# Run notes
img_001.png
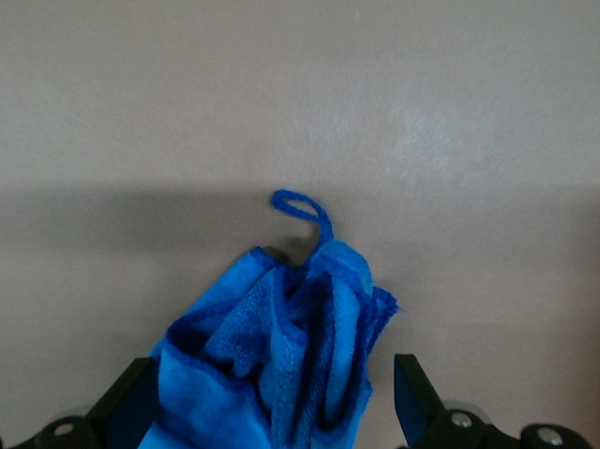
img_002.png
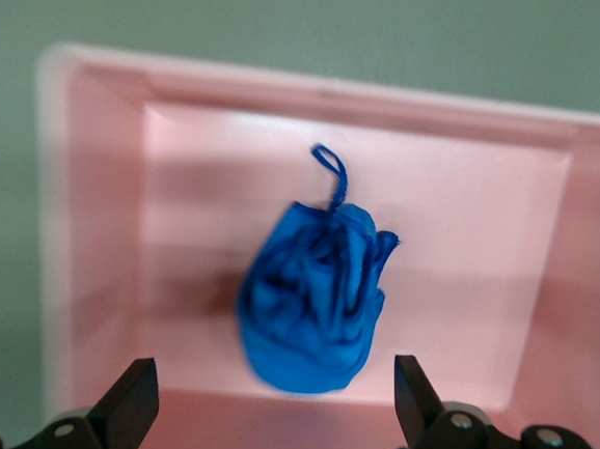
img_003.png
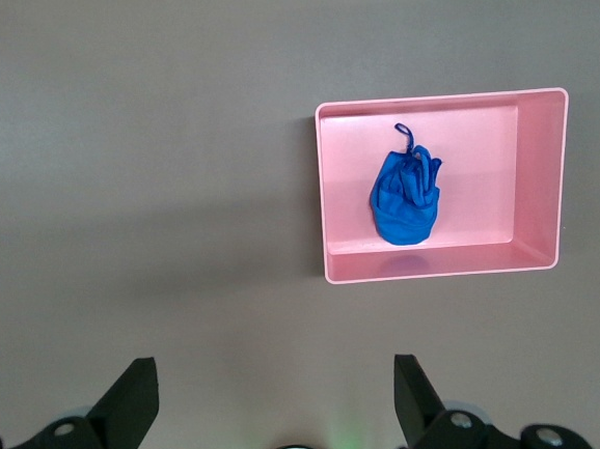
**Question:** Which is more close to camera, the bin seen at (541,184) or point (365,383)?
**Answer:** bin seen at (541,184)

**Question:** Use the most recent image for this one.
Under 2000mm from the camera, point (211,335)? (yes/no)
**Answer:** Yes.

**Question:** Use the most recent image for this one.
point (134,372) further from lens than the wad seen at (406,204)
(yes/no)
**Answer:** No.

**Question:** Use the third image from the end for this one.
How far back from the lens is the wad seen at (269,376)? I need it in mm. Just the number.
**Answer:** 152

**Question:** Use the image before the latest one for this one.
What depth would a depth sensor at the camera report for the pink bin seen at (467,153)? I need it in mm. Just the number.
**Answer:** 280

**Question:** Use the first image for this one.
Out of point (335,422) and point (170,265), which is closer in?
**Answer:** point (335,422)

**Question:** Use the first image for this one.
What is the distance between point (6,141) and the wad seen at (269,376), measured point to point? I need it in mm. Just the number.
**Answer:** 156

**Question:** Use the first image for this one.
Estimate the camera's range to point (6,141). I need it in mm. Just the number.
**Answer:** 180

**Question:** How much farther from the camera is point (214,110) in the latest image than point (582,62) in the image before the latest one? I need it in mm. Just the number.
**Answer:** 327

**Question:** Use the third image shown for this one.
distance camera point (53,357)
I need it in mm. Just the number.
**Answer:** 688

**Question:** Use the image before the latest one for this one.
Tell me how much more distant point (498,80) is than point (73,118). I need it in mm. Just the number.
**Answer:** 78

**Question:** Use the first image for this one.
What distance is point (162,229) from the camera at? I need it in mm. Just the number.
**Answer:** 184

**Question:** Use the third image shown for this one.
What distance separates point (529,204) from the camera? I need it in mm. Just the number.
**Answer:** 592

